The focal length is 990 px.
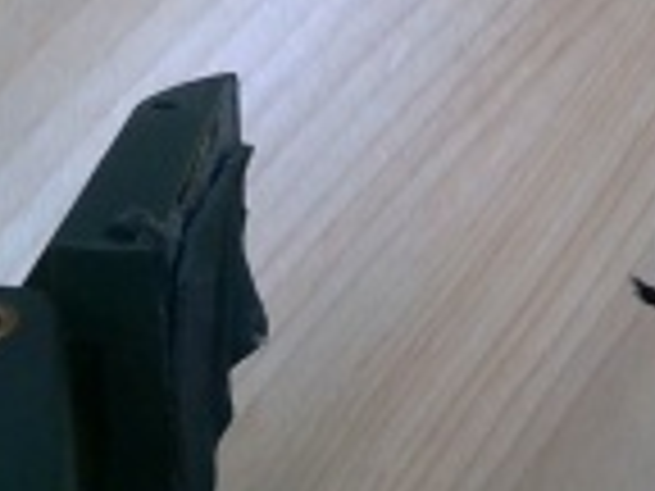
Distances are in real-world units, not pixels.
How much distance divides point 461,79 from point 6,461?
0.13 metres

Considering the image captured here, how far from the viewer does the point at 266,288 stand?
16.4cm

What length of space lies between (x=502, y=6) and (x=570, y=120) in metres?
0.03

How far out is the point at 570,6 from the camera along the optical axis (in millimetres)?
188

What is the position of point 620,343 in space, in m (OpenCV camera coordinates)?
(0.051, 0.017, 0.171)

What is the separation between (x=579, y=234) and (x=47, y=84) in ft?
0.32

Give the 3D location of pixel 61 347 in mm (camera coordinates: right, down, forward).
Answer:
(-19, 7, 73)

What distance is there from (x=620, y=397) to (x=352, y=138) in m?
0.06

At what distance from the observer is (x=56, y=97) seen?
6.57 inches

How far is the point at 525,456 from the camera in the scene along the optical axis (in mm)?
163

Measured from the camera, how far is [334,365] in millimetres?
162

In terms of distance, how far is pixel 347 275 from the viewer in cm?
16.7

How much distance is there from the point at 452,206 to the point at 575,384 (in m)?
0.04

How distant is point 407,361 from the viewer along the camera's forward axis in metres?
0.16

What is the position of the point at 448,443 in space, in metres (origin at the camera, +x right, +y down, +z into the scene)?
(0.019, 0.031, 0.162)

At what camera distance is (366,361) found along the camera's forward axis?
163mm

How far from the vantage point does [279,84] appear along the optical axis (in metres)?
0.17
